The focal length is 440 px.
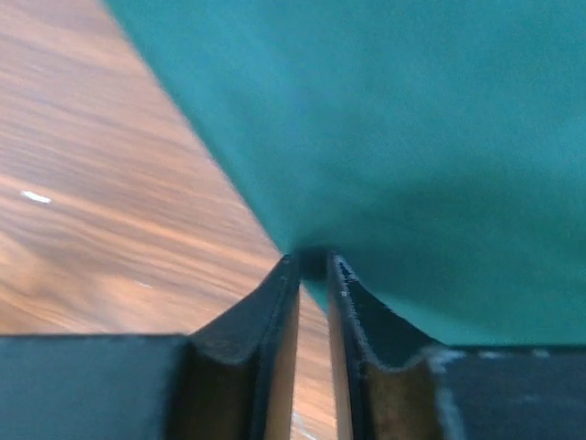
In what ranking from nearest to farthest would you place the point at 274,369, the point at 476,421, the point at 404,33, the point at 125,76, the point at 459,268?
the point at 476,421, the point at 274,369, the point at 404,33, the point at 459,268, the point at 125,76

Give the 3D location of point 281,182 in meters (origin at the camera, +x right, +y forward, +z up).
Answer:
(-0.004, 0.146, 0.012)

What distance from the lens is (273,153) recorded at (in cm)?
14.2

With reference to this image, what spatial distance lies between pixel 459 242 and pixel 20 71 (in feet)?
0.587

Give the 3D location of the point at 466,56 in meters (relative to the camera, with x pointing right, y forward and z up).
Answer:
(0.043, 0.104, 0.040)

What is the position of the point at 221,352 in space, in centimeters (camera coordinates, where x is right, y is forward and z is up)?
(-1.2, 7.1, -2.1)

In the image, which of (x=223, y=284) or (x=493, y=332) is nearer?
(x=493, y=332)

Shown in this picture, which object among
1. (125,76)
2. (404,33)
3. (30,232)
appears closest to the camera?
(404,33)

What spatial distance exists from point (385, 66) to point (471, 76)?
0.87 inches

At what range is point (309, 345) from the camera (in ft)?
0.595

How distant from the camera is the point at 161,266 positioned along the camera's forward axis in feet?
0.649

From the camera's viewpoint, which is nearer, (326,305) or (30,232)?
(326,305)

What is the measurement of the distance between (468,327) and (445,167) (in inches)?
2.33

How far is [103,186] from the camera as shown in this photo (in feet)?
0.617

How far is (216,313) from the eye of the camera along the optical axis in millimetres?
197

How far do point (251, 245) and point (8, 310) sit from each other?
209 millimetres

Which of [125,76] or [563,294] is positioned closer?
[563,294]

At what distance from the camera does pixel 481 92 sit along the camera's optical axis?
107 millimetres

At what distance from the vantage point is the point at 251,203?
6.21 inches

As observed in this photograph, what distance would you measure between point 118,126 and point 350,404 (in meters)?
0.143

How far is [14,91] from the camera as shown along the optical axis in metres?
0.183

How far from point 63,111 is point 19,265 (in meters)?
0.121

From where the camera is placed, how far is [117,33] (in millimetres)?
147
